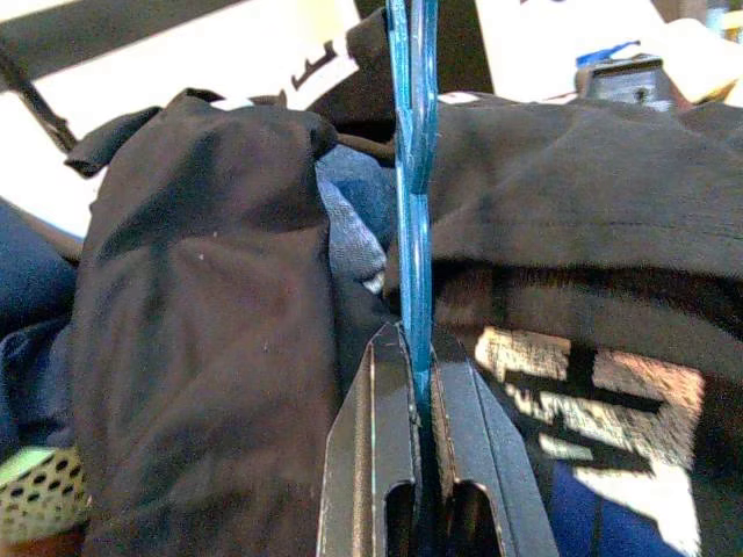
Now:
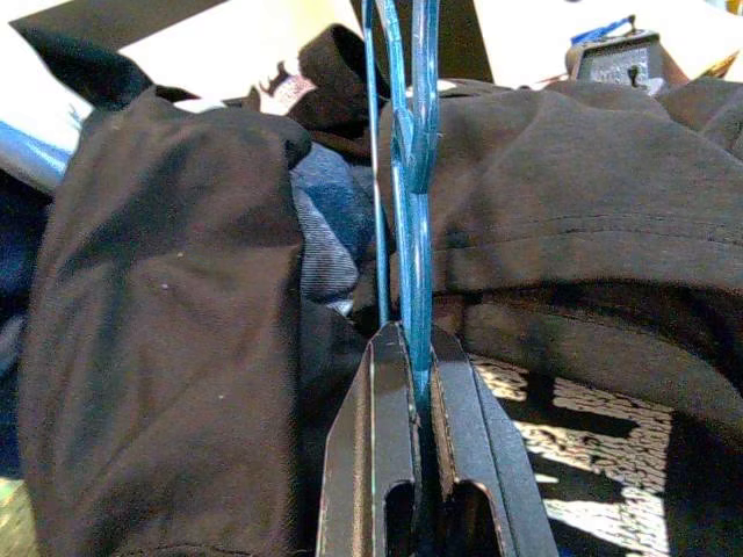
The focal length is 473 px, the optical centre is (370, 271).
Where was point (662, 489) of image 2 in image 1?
[691, 466]
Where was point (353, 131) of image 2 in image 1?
[383, 134]
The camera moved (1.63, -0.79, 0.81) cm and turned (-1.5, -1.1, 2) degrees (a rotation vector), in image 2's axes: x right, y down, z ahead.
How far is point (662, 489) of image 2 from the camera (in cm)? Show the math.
In image 1: (691, 466)
Lens distortion: small
With the camera's turn undone = (691, 466) rotated by (1.5, 1.1, -2) degrees = (708, 443)
Shift in x = 708 − 662 = 46 px
Pixels from centre = 708 − 370 = 338 px
Depth = (focal length × move right − pixels from centre × move ahead) / shift = (473 × 1.63 − 338 × 0.81) / 46 = (770.99 − 273.78) / 46 = 497.21 / 46 = 10.8 cm
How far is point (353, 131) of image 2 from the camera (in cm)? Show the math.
In image 1: (383, 134)
Lens distortion: small
With the camera's turn undone = (383, 134) rotated by (1.5, 1.1, -2) degrees = (387, 120)
Shift in x = 387 − 353 = 34 px
Pixels from centre = 387 − 370 = 17 px
Depth = (focal length × move right − pixels from centre × move ahead) / shift = (473 × 1.63 − 17 × 0.81) / 34 = (770.99 − 13.77) / 34 = 757.22 / 34 = 22.3 cm
